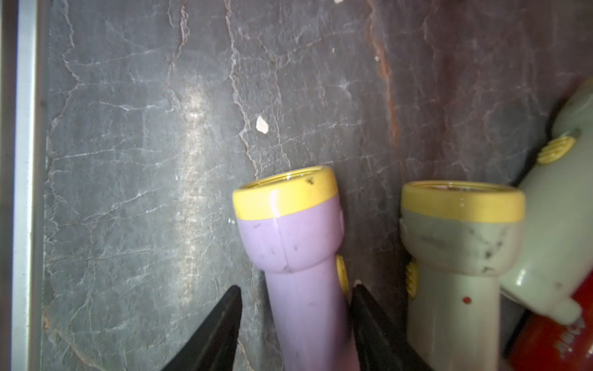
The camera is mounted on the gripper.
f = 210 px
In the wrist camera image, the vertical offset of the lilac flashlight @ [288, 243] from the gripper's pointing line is 3.6 cm up.
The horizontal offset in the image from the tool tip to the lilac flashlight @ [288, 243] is 0.2 cm to the left.
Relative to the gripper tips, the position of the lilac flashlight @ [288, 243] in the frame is higher.
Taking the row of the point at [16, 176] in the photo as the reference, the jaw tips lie below it.
